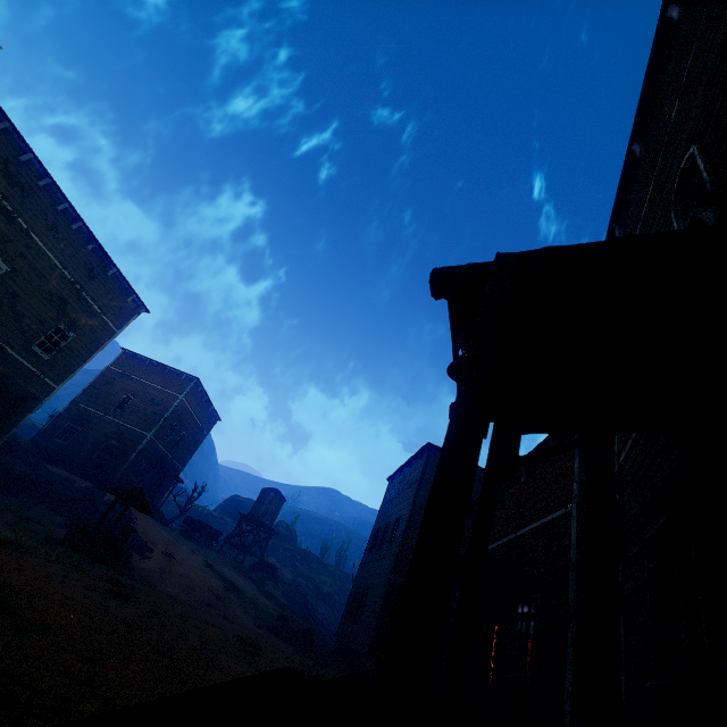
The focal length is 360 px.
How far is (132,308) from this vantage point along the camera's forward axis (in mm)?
20781

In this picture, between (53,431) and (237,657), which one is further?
(53,431)

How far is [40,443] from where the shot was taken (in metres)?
28.7

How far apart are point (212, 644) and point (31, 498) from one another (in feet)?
63.5

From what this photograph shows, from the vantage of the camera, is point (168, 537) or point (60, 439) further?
point (60, 439)

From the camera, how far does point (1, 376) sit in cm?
1582

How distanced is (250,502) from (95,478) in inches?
1665

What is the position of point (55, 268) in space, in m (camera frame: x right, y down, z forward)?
(-14.21, -4.37, 16.75)

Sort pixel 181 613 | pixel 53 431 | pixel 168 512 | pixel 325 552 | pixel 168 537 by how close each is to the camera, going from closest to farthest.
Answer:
pixel 181 613 < pixel 168 537 < pixel 53 431 < pixel 168 512 < pixel 325 552

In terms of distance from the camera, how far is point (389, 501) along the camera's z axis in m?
24.7

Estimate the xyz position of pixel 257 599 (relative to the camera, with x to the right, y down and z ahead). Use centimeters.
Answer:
(-676, 1500, 2312)

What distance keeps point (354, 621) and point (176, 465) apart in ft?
77.8

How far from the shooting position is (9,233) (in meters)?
15.0

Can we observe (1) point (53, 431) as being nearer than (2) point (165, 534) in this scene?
No

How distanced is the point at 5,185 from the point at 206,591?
64.0 ft

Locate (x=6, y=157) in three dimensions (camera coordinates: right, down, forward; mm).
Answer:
(-14074, -8122, 14320)

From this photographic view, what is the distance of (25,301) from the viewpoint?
52.5 ft

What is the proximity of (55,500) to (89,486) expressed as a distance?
1975mm

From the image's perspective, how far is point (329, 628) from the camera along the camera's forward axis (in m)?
32.5

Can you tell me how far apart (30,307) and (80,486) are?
11682 mm

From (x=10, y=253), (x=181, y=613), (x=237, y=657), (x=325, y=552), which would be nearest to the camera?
(x=237, y=657)

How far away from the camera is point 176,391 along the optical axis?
1268 inches

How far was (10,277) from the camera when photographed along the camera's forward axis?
50.2 feet
